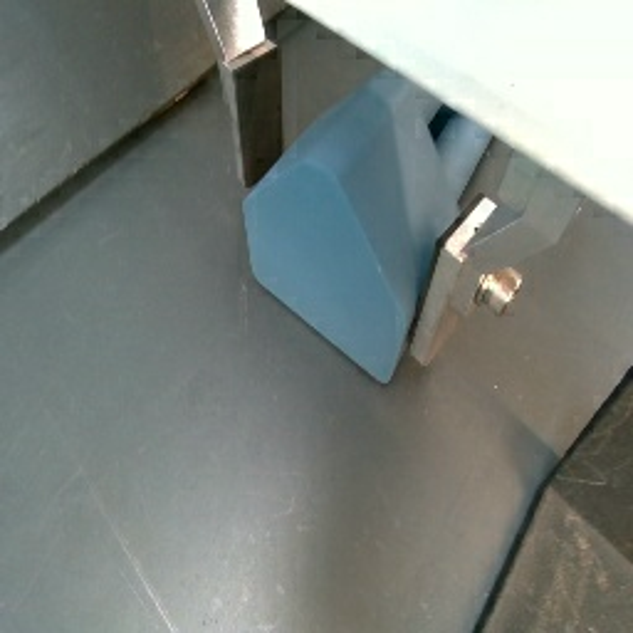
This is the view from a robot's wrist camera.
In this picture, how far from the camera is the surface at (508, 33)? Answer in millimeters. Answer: 64 millimeters
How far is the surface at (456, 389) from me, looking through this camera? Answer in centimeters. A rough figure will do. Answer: 14 centimeters
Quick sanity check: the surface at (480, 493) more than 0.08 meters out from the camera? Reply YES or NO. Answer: YES
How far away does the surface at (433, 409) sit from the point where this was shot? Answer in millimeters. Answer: 138 millimeters
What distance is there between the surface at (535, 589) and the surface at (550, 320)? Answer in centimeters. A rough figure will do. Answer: 8 centimeters
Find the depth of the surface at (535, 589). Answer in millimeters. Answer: 110 millimeters
